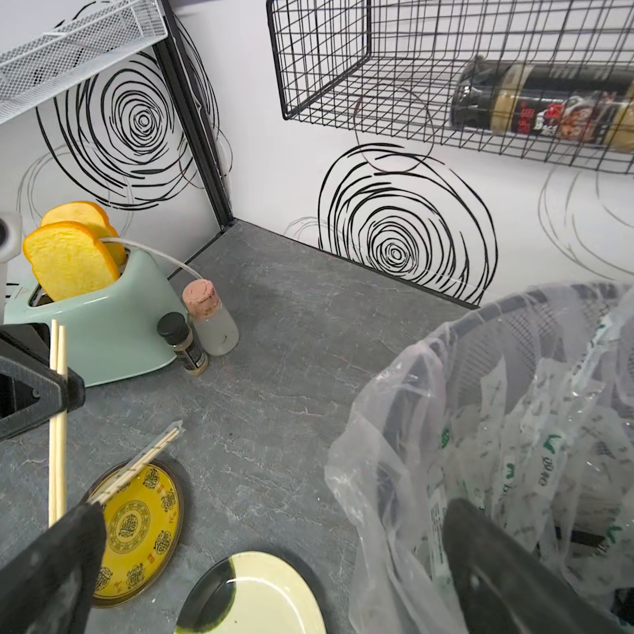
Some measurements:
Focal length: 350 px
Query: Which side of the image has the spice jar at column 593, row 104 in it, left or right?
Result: right
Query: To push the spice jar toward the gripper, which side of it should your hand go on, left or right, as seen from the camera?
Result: right
